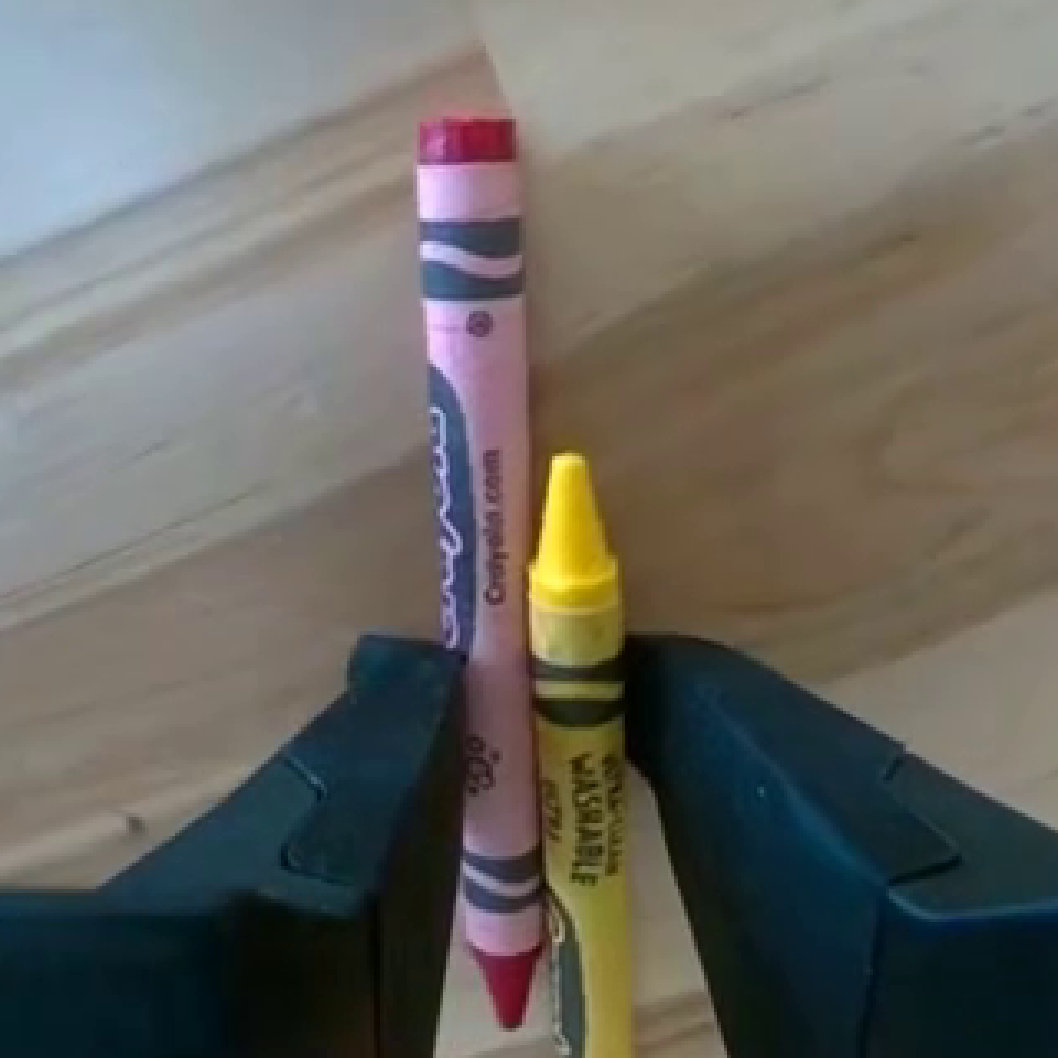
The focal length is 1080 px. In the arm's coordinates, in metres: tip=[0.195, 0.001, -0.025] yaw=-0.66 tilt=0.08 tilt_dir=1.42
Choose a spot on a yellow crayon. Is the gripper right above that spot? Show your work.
Yellow crayon: at (573, 679)
Where the gripper would land: (571, 675)
Offset right in the image ≈ 0.000 m
Offset up in the image ≈ 0.006 m
Image right, in the arm's axes = (cos(yaw), sin(yaw)) = (cos(-0.66), sin(-0.66)) = (0.790, -0.613)
Image up, in the arm's axes = (-sin(yaw), cos(yaw)) = (0.613, 0.790)
Move = offset right * image right + offset up * image up = 0.000 * (0.790, -0.613) + 0.006 * (0.613, 0.790) = (0.004, 0.005) m
Target = tip + move = (0.195, 0.001) + (0.004, 0.005) = (0.199, 0.006) m
Distance to move = sqrt(0.004^2 + 0.005^2) = 0.006 m
Lined up (within 0.02 m)? 0.006 < 0.02, so yes
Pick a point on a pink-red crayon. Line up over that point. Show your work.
Pink-red crayon: at (471, 481)
Where the gripper would land: (571, 675)
Offset right in the image ≈ -0.009 m
Offset up in the image ≈ 0.025 m
Image right, in the arm's axes = (cos(yaw), sin(yaw)) = (cos(-0.66), sin(-0.66)) = (0.790, -0.613)
Image up, in the arm's axes = (-sin(yaw), cos(yaw)) = (0.613, 0.790)
Move = offset right * image right + offset up * image up = -0.009 * (0.790, -0.613) + 0.025 * (0.613, 0.790) = (0.008, 0.025) m
Target = tip + move = (0.195, 0.001) + (0.008, 0.025) = (0.203, 0.026) m
Distance to move = sqrt(0.008^2 + 0.025^2) = 0.026 m
Lined up before moving (within 0.02 m)? 0.026 >= 0.02, so no
